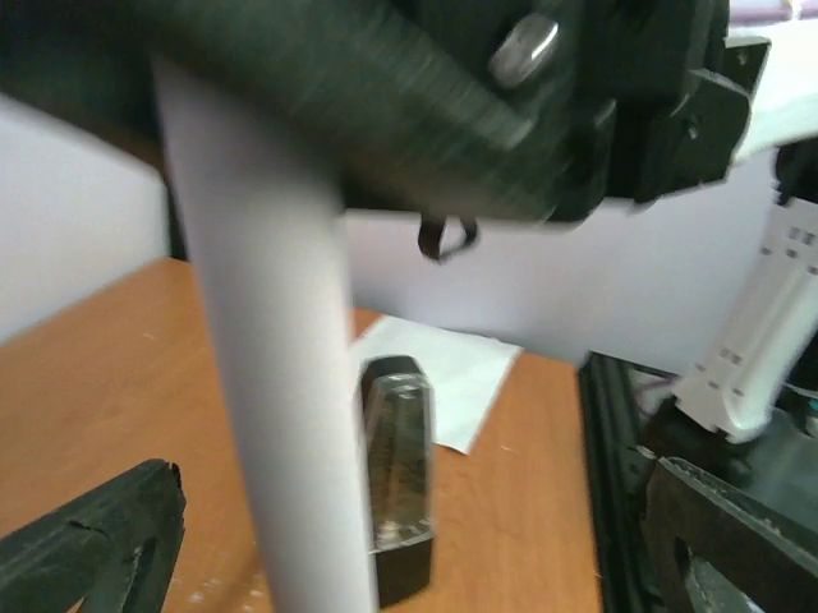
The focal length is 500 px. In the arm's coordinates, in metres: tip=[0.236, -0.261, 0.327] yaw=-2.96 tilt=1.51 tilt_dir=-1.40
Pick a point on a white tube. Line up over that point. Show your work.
White tube: at (288, 364)
Going straight down, the gripper lands at: (412, 490)
Error right in the image ≈ -0.022 m
Error up in the image ≈ -0.014 m (measured parallel to the ground, though from here the point appears above the landing spot)
Image right, in the arm's axes = (cos(yaw), sin(yaw)) = (cos(-2.96), sin(-2.96)) = (-0.984, -0.181)
Image up, in the arm's axes = (-sin(yaw), cos(yaw)) = (0.181, -0.984)
Move = error right × image right + error up × image up = -0.022 × (-0.984, -0.181) + (-0.014) × (0.181, -0.984) = (0.019, 0.018) m
Goal = tip + move = (0.236, -0.261) + (0.019, 0.018) = (0.255, -0.243) m
Length of the move = √(0.019² + 0.018²) = 0.026 m
Lined up already (within 0.02 m)? 0.026 ≥ 0.02, so no
